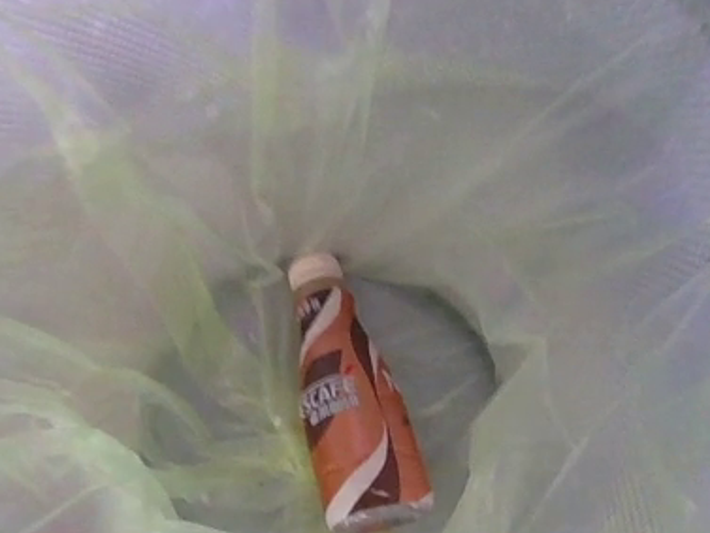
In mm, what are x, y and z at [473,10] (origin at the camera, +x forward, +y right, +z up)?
(257, 39, 86)

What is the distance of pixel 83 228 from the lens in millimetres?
291

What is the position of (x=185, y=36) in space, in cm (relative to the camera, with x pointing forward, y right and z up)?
(26.3, -6.1, 8.3)

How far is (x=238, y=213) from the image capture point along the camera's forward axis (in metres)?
0.386

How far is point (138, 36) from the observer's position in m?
0.253

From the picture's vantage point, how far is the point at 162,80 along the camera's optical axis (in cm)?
27.4

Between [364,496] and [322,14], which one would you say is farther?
[364,496]

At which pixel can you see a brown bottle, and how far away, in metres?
[355, 419], 0.383 metres

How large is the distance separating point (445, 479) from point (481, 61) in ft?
0.825

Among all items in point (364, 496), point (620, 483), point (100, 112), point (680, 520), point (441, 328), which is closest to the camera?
point (680, 520)

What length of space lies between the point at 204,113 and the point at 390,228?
0.140 m

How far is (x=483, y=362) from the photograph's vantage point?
1.501 feet

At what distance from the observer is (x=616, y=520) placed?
0.661 ft

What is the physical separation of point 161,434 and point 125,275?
13.8 centimetres

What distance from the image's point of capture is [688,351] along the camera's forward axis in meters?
0.205

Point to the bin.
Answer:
[641, 193]

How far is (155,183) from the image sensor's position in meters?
0.318

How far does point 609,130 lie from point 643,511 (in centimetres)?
11.7

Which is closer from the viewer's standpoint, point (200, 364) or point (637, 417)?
point (637, 417)
